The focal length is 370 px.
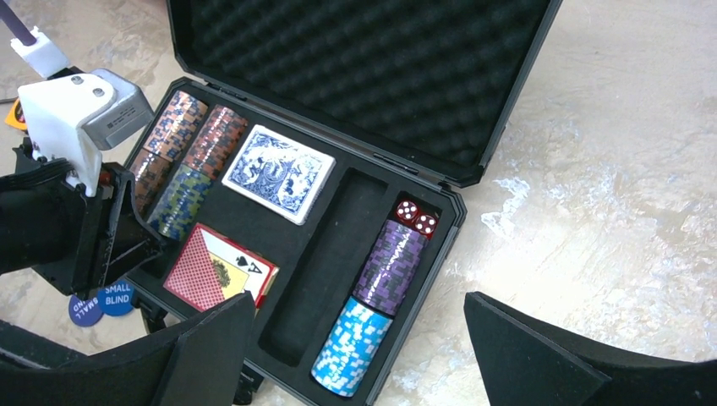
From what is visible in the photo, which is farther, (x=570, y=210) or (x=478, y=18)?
(x=570, y=210)

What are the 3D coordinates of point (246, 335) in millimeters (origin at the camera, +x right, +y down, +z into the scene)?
(-43, 46, 133)

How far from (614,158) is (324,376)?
12.58 inches

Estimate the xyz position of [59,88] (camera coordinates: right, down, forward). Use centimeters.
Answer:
(-17.7, -6.9, 21.0)

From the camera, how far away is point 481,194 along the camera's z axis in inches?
13.90

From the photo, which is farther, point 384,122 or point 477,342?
point 384,122

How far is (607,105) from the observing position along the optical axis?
0.347 meters

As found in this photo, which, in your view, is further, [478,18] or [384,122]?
[384,122]

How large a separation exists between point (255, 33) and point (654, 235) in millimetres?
402

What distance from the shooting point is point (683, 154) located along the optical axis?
32.5 cm

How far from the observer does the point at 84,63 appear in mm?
493

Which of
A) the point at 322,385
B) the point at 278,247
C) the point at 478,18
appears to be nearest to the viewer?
the point at 478,18

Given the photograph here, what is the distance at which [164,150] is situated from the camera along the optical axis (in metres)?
0.357

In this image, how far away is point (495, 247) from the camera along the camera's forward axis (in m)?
0.340

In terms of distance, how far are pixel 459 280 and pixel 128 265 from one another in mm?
289

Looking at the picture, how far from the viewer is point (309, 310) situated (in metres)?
0.329

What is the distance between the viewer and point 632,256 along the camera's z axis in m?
0.316

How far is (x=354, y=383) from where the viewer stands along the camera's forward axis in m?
0.283

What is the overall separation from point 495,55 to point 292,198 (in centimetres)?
19.7

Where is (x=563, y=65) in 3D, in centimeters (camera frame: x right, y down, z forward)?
(19.9, -14.2, 36.4)

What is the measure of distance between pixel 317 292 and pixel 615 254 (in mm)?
266

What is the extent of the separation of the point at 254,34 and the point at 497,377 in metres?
0.348

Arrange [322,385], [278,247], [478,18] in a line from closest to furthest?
[478,18], [322,385], [278,247]
